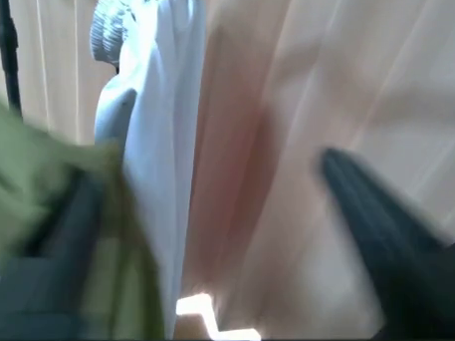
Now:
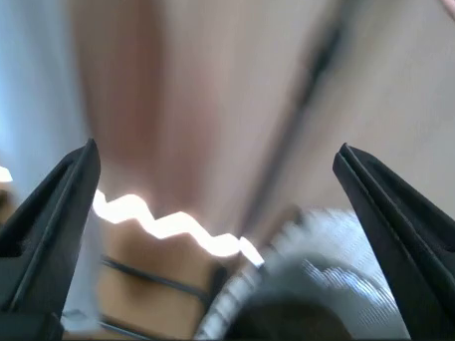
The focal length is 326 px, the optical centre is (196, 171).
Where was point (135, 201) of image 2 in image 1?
[201, 302]
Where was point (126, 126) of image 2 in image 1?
[210, 233]
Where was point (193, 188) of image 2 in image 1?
[263, 309]
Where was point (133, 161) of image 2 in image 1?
[208, 265]
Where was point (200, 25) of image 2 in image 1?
[302, 167]
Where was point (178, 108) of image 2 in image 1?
[264, 231]
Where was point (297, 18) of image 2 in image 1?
[406, 182]
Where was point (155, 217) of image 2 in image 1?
[219, 326]
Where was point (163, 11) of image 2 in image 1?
[268, 149]
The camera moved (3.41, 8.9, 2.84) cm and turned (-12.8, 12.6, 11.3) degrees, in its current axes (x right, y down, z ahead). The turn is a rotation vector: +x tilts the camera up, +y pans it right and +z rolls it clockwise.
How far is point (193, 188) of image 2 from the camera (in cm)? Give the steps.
Match in image 1: (263, 309)
Lens distortion: small
With the camera's turn undone = (263, 309) rotated by (12.8, -12.6, -11.3) degrees = (205, 220)
Shift in y = 220 - 188 = 32 px
Pixels from centre = 220 - 171 = 49 px
Depth = (focal length * move down - pixels from centre * move ahead) / shift = (326 * 8.9 - 49 * 2.84) / 32 = (2901.4 - 139.16) / 32 = 2762.24 / 32 = 86.3 cm
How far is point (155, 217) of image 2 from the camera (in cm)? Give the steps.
Match in image 1: (219, 326)
Lens distortion: small
With the camera's turn undone = (219, 326) rotated by (12.8, -12.6, -11.3) degrees = (169, 244)
Shift in y = 244 - 217 = 27 px
Pixels from centre = 244 - 171 = 73 px
Depth = (focal length * move down - pixels from centre * move ahead) / shift = (326 * 8.9 - 73 * 2.84) / 27 = (2901.4 - 207.32) / 27 = 2694.08 / 27 = 99.8 cm
